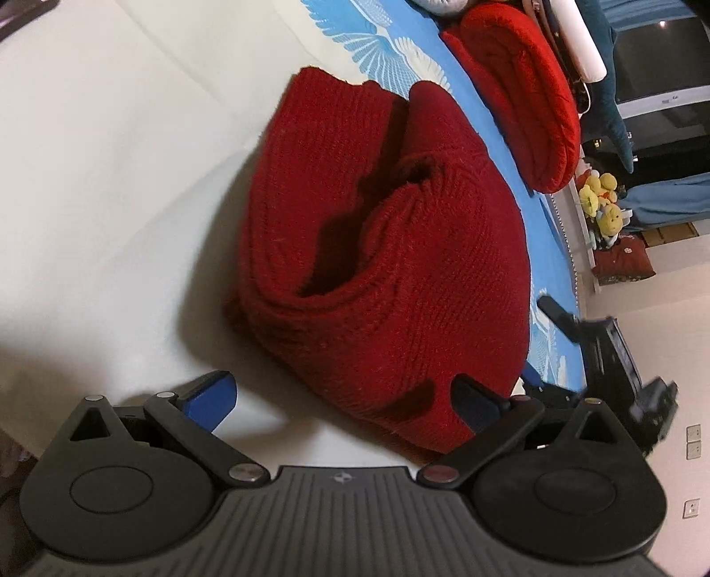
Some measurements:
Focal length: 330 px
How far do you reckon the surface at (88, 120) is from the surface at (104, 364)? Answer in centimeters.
12.4 centimeters
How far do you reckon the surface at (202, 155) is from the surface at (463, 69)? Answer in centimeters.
80.7 centimeters
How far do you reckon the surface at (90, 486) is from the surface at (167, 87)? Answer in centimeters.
20.2 centimeters
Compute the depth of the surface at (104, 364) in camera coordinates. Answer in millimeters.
114 millimeters
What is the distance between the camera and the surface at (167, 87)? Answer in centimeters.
14.7 centimeters
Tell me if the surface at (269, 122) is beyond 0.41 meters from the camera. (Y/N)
N
